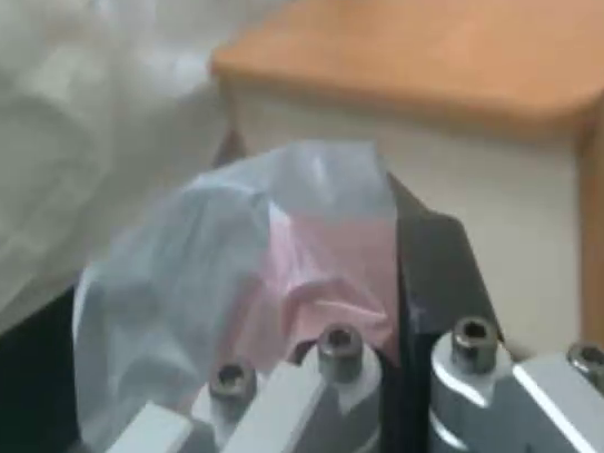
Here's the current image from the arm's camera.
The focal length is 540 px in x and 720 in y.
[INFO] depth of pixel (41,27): 330 millimetres.
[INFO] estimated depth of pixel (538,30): 366 millimetres.
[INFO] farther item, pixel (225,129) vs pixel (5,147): Pixel (225,129).
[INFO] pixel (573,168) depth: 301 millimetres.
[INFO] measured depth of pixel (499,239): 370 millimetres.
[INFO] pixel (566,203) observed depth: 316 millimetres.
